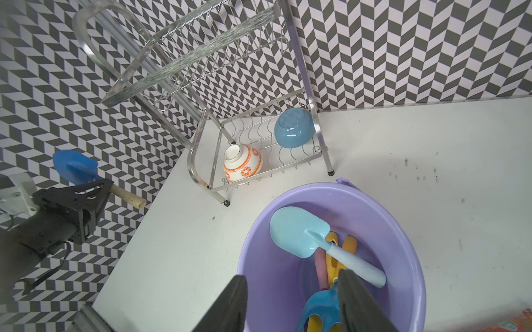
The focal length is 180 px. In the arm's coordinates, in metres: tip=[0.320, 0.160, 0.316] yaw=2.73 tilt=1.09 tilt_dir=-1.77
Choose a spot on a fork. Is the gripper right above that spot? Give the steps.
Fork: pixel (319, 305)
Spot straight below the gripper: (344, 299)
Gap right in the picture ~ -0.024 m
Gap up in the picture ~ -0.009 m
Picture right, in the arm's axes = (cos(yaw), sin(yaw)) = (cos(2.73), sin(2.73)) = (-0.916, 0.400)
Picture up, in the arm's axes = (-sin(yaw), cos(yaw)) = (-0.400, -0.916)
Move = gap right * picture right + gap up * picture up = -0.024 * (-0.916, 0.400) + (-0.009) * (-0.400, -0.916) = (0.026, -0.001) m
Goal = tip + move = (0.320, 0.160) + (0.026, -0.001) = (0.346, 0.159) m
Distance to move = sqrt(0.026**2 + (-0.001)**2) = 0.026 m
Lined up (within 0.02 m)? 0.026 >= 0.02, so no
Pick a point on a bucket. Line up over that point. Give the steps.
Bucket: pixel (255, 267)
Spot straight below the gripper: (344, 299)
Gap right in the picture ~ -0.099 m
Gap up in the picture ~ 0.031 m
Picture right, in the arm's axes = (cos(yaw), sin(yaw)) = (cos(2.73), sin(2.73)) = (-0.916, 0.400)
Picture up, in the arm's axes = (-sin(yaw), cos(yaw)) = (-0.400, -0.916)
Move = gap right * picture right + gap up * picture up = -0.099 * (-0.916, 0.400) + 0.031 * (-0.400, -0.916) = (0.078, -0.068) m
Goal = tip + move = (0.320, 0.160) + (0.078, -0.068) = (0.398, 0.092) m
Distance to move = sqrt(0.078**2 + (-0.068)**2) = 0.103 m
Already lined up (within 0.02 m)? 0.103 >= 0.02, so no
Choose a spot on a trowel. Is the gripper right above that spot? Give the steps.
Trowel: pixel (299, 233)
Spot straight below the gripper: (344, 299)
Gap right in the picture ~ -0.042 m
Gap up in the picture ~ 0.079 m
Picture right, in the arm's axes = (cos(yaw), sin(yaw)) = (cos(2.73), sin(2.73)) = (-0.916, 0.400)
Picture up, in the arm's axes = (-sin(yaw), cos(yaw)) = (-0.400, -0.916)
Move = gap right * picture right + gap up * picture up = -0.042 * (-0.916, 0.400) + 0.079 * (-0.400, -0.916) = (0.007, -0.089) m
Goal = tip + move = (0.320, 0.160) + (0.007, -0.089) = (0.327, 0.071) m
Distance to move = sqrt(0.007**2 + (-0.089)**2) = 0.089 m
Lined up (within 0.02 m)? 0.089 >= 0.02, so no
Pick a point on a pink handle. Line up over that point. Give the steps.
Pink handle: pixel (319, 267)
Spot straight below the gripper: (344, 299)
Gap right in the picture ~ -0.030 m
Gap up in the picture ~ 0.044 m
Picture right, in the arm's axes = (cos(yaw), sin(yaw)) = (cos(2.73), sin(2.73)) = (-0.916, 0.400)
Picture up, in the arm's axes = (-sin(yaw), cos(yaw)) = (-0.400, -0.916)
Move = gap right * picture right + gap up * picture up = -0.030 * (-0.916, 0.400) + 0.044 * (-0.400, -0.916) = (0.010, -0.052) m
Goal = tip + move = (0.320, 0.160) + (0.010, -0.052) = (0.330, 0.108) m
Distance to move = sqrt(0.010**2 + (-0.052)**2) = 0.053 m
Already lined up (within 0.02 m)? 0.053 >= 0.02, so no
